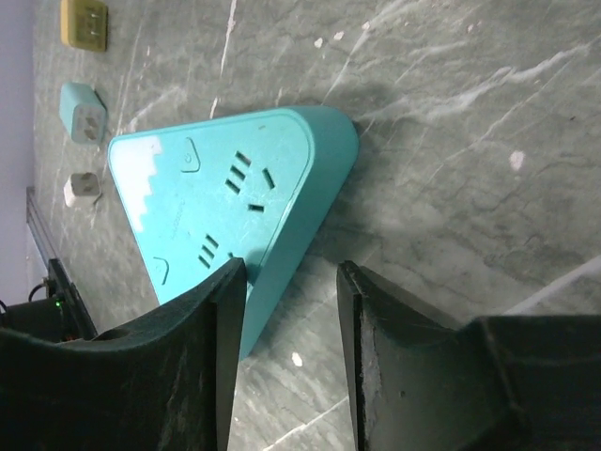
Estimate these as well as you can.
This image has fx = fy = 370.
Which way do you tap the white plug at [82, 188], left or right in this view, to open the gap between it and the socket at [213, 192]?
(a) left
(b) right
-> (a) left
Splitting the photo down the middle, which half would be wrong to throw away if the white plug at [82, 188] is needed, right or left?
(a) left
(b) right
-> (a) left
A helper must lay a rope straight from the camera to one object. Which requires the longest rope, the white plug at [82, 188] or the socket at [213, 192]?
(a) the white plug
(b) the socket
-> (a) the white plug
